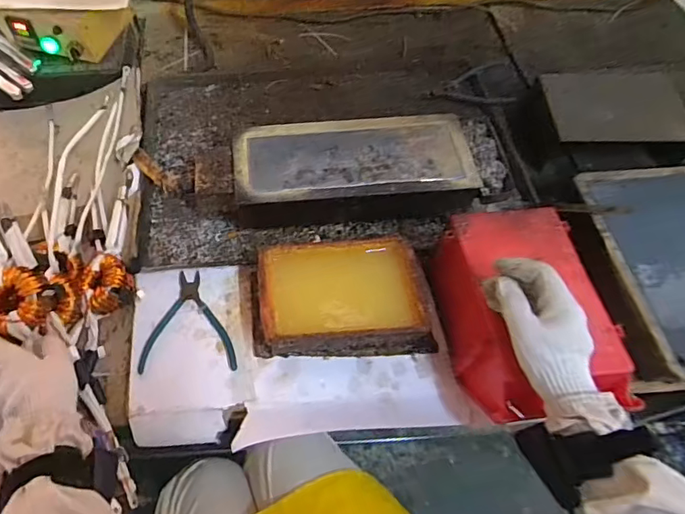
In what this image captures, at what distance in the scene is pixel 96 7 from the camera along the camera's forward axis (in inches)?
28.75

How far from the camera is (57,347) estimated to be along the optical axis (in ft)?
1.682

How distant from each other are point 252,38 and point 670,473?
924 mm

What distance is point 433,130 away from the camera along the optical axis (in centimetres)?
73.8

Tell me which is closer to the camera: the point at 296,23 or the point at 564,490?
the point at 564,490

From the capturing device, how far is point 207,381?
0.616 meters

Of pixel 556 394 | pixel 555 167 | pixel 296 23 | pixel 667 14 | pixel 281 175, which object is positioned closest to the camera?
pixel 556 394

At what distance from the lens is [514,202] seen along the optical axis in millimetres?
811

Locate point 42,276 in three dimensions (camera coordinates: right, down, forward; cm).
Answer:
(-36.6, 2.5, 55.8)

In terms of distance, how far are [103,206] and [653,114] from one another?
2.830 feet

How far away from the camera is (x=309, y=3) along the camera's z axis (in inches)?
40.69

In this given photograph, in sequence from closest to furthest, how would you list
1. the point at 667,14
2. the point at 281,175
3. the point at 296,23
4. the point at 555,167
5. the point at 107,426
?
the point at 107,426 < the point at 281,175 < the point at 555,167 < the point at 296,23 < the point at 667,14

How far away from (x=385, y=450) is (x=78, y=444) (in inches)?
42.34

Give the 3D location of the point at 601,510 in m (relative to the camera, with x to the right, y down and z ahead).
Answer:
(0.204, 0.202, 0.454)

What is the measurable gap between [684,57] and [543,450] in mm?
1036

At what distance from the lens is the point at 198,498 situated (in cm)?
67.1

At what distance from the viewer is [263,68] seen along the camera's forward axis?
0.897 m

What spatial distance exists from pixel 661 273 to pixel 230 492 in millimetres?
1020

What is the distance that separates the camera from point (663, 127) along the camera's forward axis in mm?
805

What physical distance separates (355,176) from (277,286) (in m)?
0.195

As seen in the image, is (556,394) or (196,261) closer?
(556,394)

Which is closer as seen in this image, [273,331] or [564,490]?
[564,490]

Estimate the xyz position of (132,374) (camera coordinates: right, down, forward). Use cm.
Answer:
(-26.7, 14.8, 60.6)
